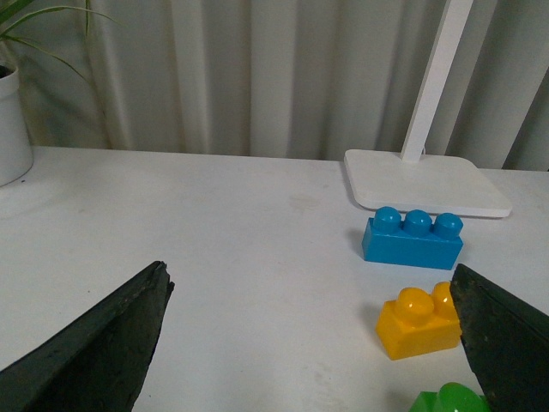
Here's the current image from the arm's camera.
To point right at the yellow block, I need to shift 0.098m to the right and 0.134m down.
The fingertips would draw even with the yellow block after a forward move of 0.099m.
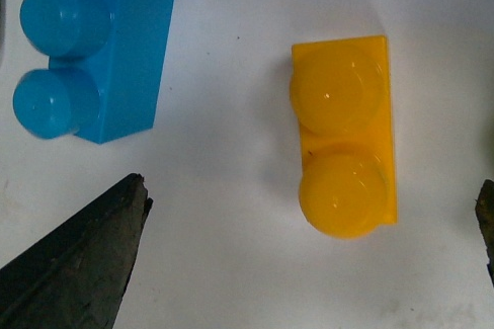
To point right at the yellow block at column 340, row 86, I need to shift 0.010m to the right and 0.018m up.
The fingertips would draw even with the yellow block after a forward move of 0.022m.
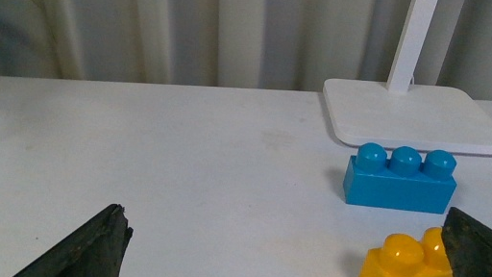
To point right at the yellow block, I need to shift 0.098m to the right and 0.134m down.
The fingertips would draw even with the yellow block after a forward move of 0.099m.
